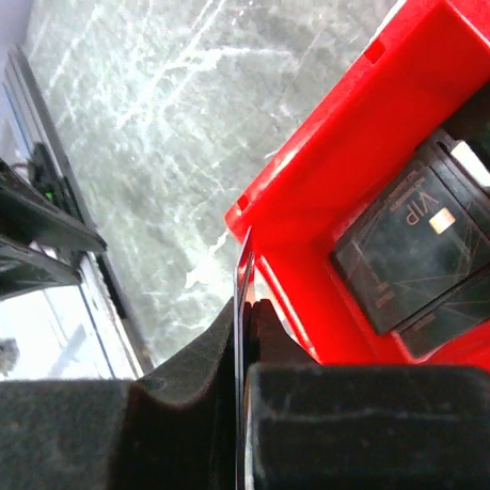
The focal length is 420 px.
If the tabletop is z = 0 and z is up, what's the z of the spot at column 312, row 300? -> about 3.0 centimetres
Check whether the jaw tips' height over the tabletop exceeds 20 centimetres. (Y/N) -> N
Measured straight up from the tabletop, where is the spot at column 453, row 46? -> about 5.1 centimetres
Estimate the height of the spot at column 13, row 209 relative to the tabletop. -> about 13.7 centimetres
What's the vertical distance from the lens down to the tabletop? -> about 21.9 centimetres
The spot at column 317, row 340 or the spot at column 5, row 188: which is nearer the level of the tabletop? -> the spot at column 317, row 340
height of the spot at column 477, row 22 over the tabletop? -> about 7.8 centimetres
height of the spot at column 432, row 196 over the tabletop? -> about 1.7 centimetres
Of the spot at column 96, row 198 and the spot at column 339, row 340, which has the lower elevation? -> the spot at column 96, row 198
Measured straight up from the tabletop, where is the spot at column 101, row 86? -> about 0.0 centimetres
